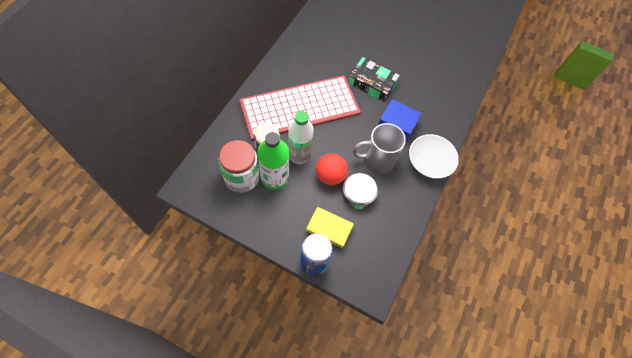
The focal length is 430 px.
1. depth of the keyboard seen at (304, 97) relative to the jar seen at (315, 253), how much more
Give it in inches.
11.4
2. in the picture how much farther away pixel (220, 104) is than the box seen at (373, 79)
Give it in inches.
19.3
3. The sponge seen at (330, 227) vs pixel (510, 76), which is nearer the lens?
sponge seen at (330, 227)
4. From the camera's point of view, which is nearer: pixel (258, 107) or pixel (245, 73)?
pixel (258, 107)
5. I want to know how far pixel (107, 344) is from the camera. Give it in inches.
23.7
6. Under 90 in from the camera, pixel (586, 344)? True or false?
True
